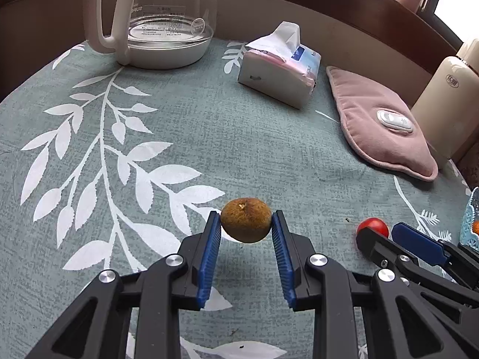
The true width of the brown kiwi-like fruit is 2.7 cm.
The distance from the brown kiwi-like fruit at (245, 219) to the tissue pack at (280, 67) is 20.0 cm.
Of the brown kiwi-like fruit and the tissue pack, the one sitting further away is the tissue pack.
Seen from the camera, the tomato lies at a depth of 15.2 cm.
